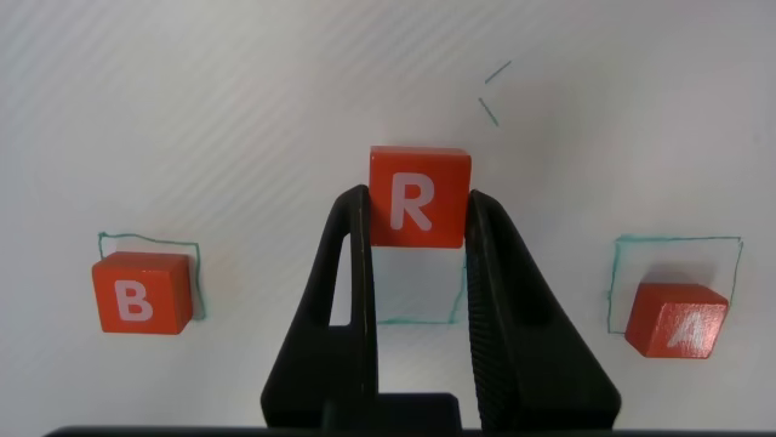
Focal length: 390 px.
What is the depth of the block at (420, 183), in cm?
12.1
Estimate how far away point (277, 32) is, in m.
0.14
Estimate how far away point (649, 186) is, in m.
0.16
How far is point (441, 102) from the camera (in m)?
0.15
